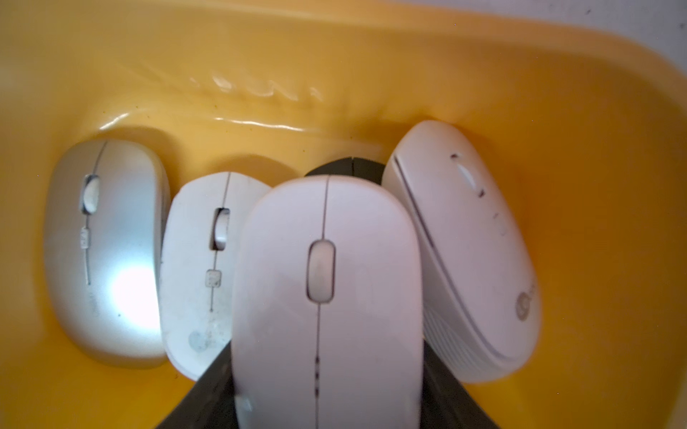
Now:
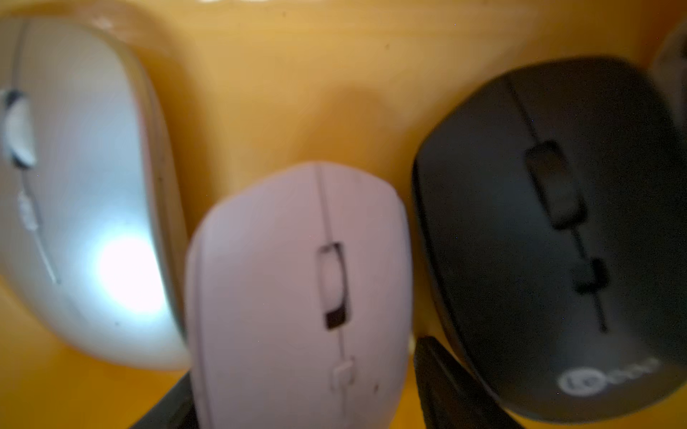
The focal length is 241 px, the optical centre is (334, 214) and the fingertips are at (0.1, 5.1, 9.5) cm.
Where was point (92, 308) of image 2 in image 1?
[105, 303]
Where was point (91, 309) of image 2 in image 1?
[104, 304]
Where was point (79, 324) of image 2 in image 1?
[92, 317]
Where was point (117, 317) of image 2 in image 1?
[120, 311]
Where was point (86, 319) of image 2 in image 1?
[99, 312]
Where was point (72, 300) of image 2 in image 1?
[94, 296]
